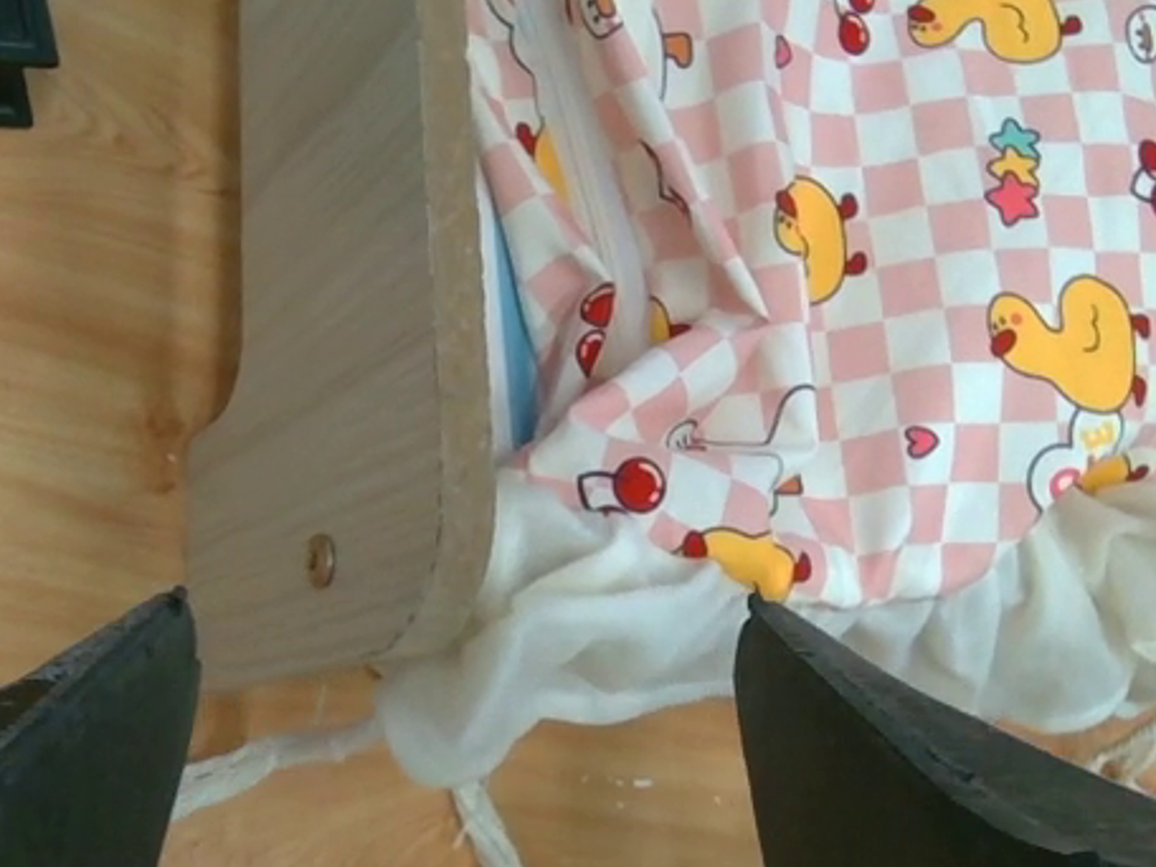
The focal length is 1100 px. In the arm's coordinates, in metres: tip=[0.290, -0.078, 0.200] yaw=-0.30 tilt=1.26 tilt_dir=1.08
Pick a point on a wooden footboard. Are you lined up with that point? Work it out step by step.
Wooden footboard: at (340, 467)
Going straight down, the gripper lands at: (111, 732)
Error right in the picture ≈ 0.019 m
Error up in the picture ≈ 0.052 m
Picture right, in the arm's axes = (cos(yaw), sin(yaw)) = (cos(-0.30), sin(-0.30)) = (0.955, -0.296)
Picture up, in the arm's axes = (-sin(yaw), cos(yaw)) = (0.296, 0.955)
Move = error right × picture right + error up × picture up = 0.019 × (0.955, -0.296) + 0.052 × (0.296, 0.955) = (0.034, 0.044) m
New position = tip + move = (0.290, -0.078) + (0.034, 0.044) = (0.324, -0.034) m
Distance to move = √(0.034² + 0.044²) = 0.056 m
Lined up (within 0.02 m)? 0.056 ≥ 0.02, so no
